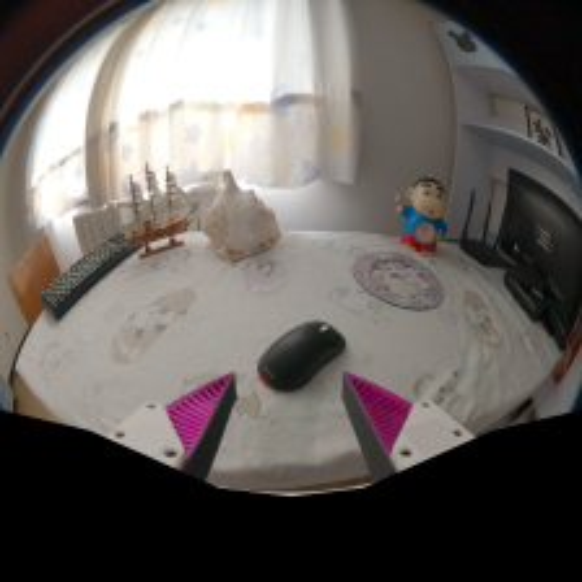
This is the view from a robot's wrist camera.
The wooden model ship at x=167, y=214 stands 16.4 centimetres high.
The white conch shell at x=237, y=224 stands 14.6 centimetres high.
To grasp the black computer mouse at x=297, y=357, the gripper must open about 6.1 centimetres.
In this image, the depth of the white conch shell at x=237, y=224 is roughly 47.1 centimetres.
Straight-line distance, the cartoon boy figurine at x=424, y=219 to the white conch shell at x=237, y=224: 48.6 centimetres.
